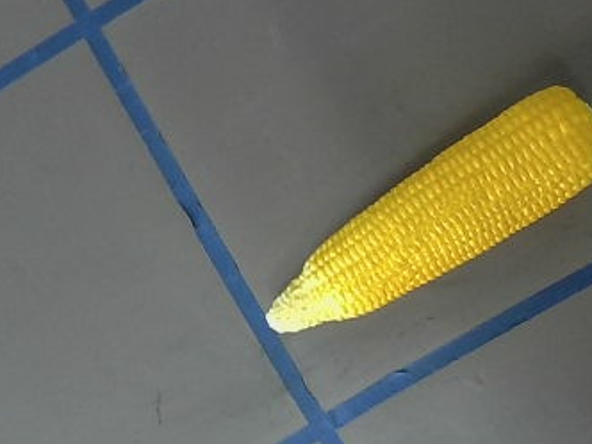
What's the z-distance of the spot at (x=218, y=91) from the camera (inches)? Maybe 16.6 inches.
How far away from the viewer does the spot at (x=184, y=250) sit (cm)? About 42.9 centimeters.
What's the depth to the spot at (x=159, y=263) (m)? Approximately 0.431 meters.
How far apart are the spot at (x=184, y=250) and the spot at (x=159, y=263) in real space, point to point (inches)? My estimate is 0.6 inches.
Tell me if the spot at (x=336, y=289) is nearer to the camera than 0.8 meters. yes
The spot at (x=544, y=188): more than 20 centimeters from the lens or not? yes
